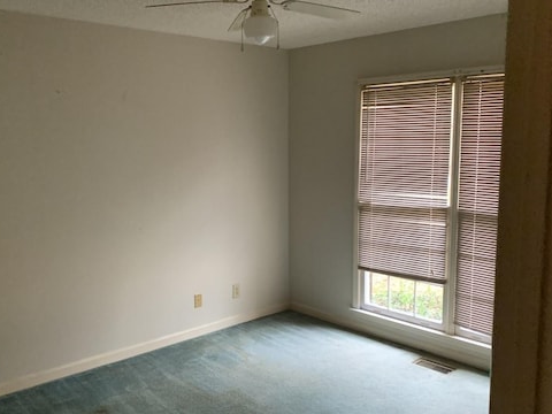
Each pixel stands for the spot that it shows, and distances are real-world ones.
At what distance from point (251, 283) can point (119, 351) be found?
1363 mm

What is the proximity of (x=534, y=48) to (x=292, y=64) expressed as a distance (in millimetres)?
4337

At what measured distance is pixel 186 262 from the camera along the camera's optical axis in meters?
4.26

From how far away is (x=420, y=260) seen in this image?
4.01 meters

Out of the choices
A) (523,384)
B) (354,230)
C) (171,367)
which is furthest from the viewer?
(354,230)

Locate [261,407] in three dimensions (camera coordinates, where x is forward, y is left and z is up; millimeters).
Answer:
(3194, 90, -1252)

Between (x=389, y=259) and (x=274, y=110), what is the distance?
1.71 meters

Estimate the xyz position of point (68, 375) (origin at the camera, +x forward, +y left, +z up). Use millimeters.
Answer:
(3603, 1473, -1195)

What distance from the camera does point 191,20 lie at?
348 centimetres

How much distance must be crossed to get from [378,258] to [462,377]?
3.70ft

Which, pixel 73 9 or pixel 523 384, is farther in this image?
pixel 73 9

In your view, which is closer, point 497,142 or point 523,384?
point 523,384

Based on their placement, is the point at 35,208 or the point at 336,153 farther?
the point at 336,153

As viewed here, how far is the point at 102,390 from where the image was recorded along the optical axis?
11.1 ft

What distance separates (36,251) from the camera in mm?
3430

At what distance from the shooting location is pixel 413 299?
4196mm

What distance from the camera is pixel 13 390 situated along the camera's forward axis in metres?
3.36

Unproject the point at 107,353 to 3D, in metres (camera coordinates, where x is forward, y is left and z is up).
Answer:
(3.82, 1.27, -1.10)

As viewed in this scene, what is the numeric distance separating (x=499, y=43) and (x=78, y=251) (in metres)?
3.22

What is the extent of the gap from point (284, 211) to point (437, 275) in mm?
1627

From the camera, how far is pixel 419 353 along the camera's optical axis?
13.1ft

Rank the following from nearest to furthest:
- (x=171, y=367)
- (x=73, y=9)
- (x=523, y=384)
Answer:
(x=523, y=384), (x=73, y=9), (x=171, y=367)

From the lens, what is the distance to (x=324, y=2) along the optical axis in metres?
3.08
